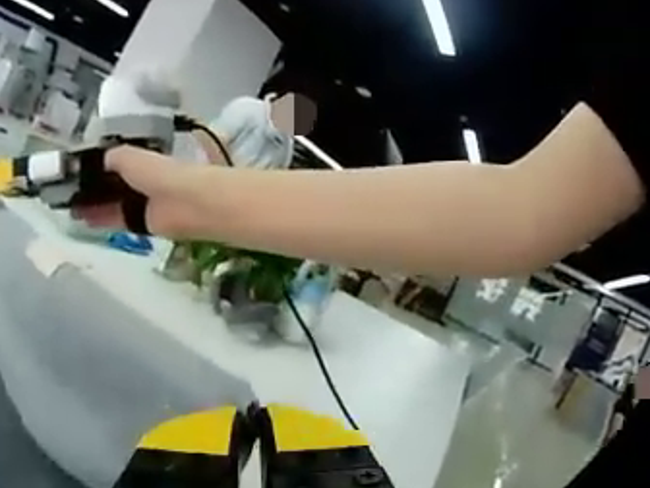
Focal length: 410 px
Input: Which has the larger distance to the camera, the surface at (89, 59) or the surface at (416, 51)? Format: JSON
Output: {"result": "surface at (89, 59)"}
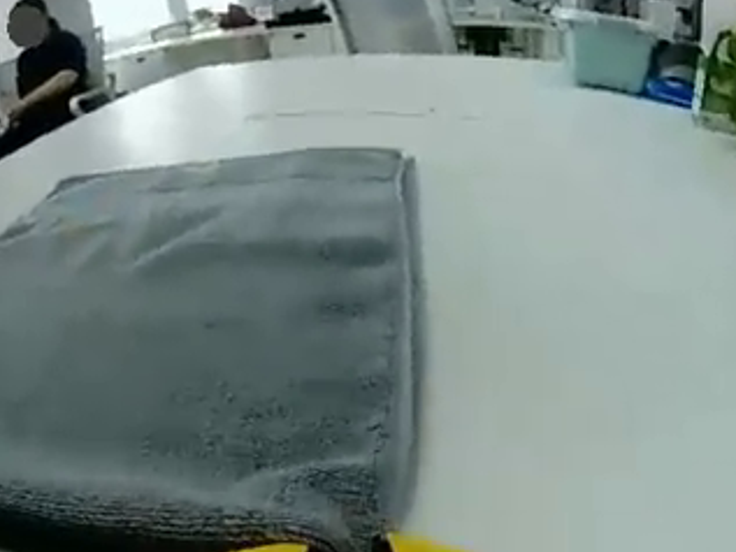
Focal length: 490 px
Input: Which has the larger distance to the camera, the surface at (695, 353) or the surface at (618, 488)? Format: JSON
Output: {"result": "surface at (695, 353)"}
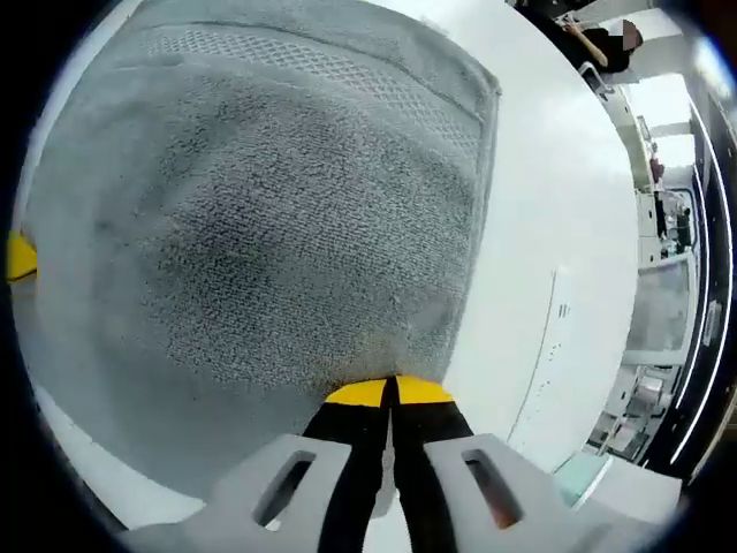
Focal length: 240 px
Input: Which has the larger distance to the camera, the surface at (534, 346) or the surface at (200, 133)? Format: JSON
Output: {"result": "surface at (534, 346)"}
